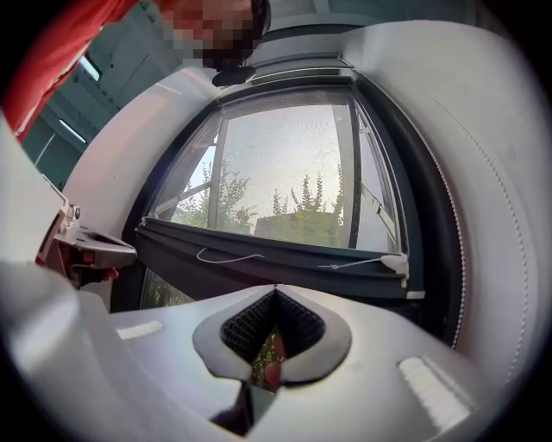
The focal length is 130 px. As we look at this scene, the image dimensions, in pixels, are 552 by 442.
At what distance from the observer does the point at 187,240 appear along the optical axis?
222 mm

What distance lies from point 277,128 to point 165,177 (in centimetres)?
52.7

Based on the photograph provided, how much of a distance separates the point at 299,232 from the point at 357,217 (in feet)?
0.763

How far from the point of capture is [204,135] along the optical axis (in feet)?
1.735

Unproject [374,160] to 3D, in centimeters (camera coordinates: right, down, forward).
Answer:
(31.1, -19.2, 32.8)

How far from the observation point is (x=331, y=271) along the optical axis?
15.0cm

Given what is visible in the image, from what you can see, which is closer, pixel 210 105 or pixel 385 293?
pixel 385 293

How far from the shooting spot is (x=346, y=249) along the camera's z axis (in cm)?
15.6

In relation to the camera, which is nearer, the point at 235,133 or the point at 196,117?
the point at 196,117

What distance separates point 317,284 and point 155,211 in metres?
0.533

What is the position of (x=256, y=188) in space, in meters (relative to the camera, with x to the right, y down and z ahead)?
(-0.083, -0.154, 0.592)

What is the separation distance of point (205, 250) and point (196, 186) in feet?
1.593

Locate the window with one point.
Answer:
[375,194]

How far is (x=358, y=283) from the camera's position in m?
0.136

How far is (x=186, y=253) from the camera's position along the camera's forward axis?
0.696 ft

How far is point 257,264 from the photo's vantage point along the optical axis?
17.5cm

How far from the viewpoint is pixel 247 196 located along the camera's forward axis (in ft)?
1.990

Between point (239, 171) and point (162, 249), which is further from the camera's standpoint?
point (239, 171)
